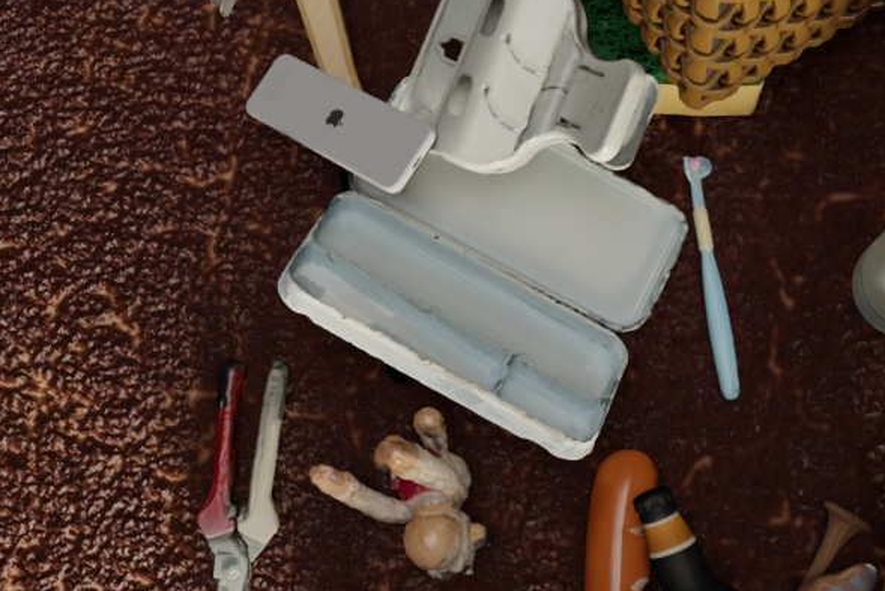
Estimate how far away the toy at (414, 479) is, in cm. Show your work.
Opposite edges: (379, 441), (451, 576)
Physical size ~ 9.1 cm
Size in the image = sqrt((451 - 379)**2 + (576 - 441)**2) = 153 px
Focal length ~ 1380 px
Depth = focal length * physical size / size in the image = 1380 * 9.1 / 153 = 82.1 cm
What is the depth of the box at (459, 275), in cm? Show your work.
Opposite edges: (247, 110), (647, 316)
Physical size ~ 27.0 cm
Size in the image = sqrt((647 - 247)**2 + (316 - 110)**2) = 450 px
Depth = focal length * physical size / size in the image = 1380 * 27.0 / 450 = 82.8 cm
